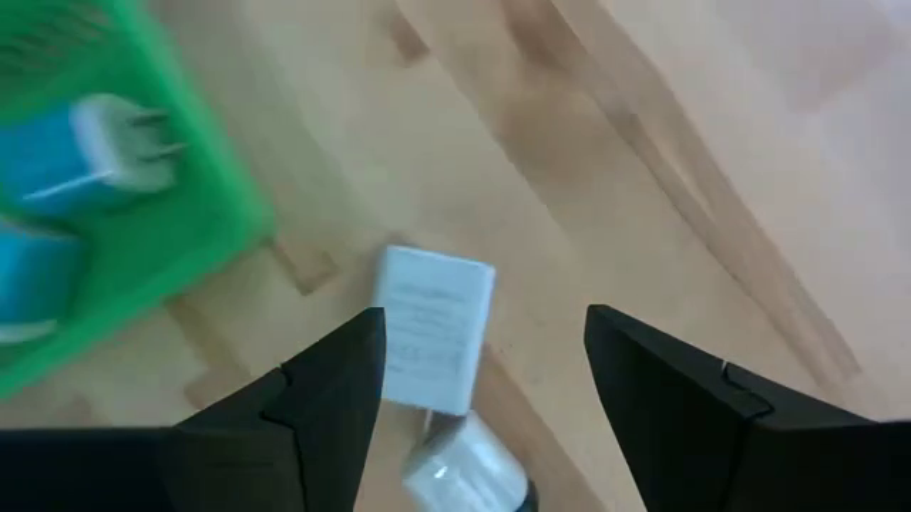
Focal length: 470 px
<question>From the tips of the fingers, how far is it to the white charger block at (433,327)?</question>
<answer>Approx. 3.7 cm.</answer>
